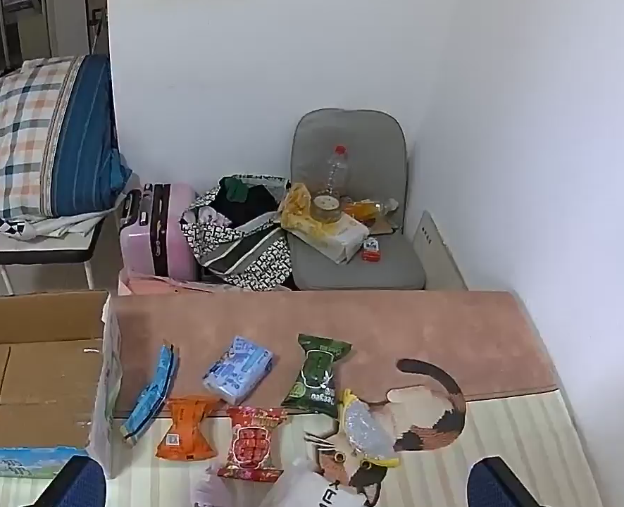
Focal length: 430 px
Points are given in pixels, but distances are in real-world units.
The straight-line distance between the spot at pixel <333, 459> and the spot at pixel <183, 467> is 0.22 m.
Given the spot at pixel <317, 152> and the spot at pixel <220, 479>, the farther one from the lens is the spot at pixel <317, 152>.
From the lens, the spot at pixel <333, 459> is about 0.57 m away.
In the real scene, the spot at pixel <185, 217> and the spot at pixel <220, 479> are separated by 0.95 m, point to point.
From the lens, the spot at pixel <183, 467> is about 0.53 m away.
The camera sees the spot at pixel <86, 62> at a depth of 1.30 m.
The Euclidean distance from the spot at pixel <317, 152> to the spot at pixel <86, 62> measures 0.90 m.
